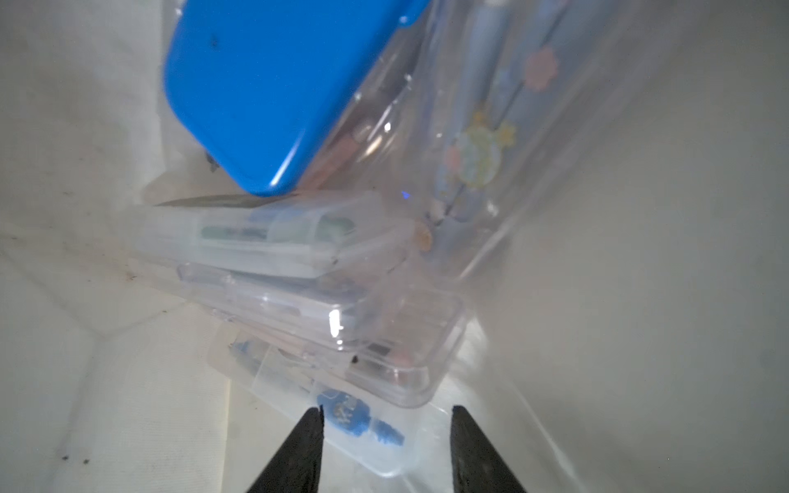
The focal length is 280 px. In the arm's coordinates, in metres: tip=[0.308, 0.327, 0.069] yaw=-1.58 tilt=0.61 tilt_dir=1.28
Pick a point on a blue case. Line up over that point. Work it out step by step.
Blue case: pixel (267, 64)
Going straight down, the gripper lands at: (445, 339)
Error right in the picture ~ -0.032 m
Error up in the picture ~ 0.100 m
Picture right, in the arm's axes = (cos(yaw), sin(yaw)) = (cos(-1.58), sin(-1.58)) = (-0.009, -1.000)
Picture up, in the arm's axes = (-sin(yaw), cos(yaw)) = (1.000, -0.009)
Move = error right * picture right + error up * picture up = -0.032 * (-0.009, -1.000) + 0.100 * (1.000, -0.009) = (0.100, 0.031) m
Goal = tip + move = (0.308, 0.327) + (0.100, 0.031) = (0.408, 0.358) m
Length of the move = sqrt(0.100**2 + 0.031**2) = 0.105 m
Lined up before moving (within 0.02 m)? 0.105 >= 0.02, so no
